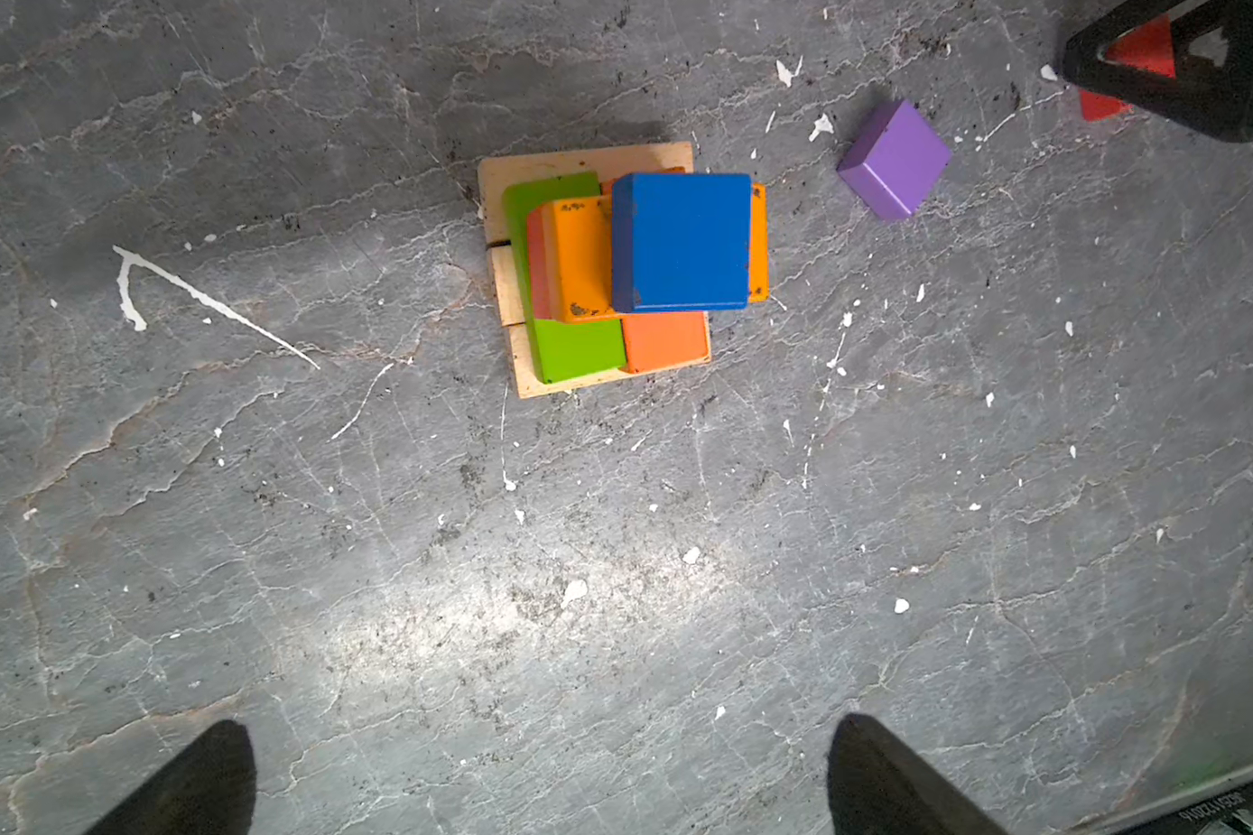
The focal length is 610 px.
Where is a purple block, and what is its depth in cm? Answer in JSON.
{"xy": [895, 160], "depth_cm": 23.2}
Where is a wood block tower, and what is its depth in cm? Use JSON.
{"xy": [615, 268], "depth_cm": 15.1}
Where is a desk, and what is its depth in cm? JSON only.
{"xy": [335, 557], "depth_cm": 22.3}
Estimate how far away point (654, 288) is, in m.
0.14
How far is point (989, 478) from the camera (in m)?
0.28
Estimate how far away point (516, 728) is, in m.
0.25
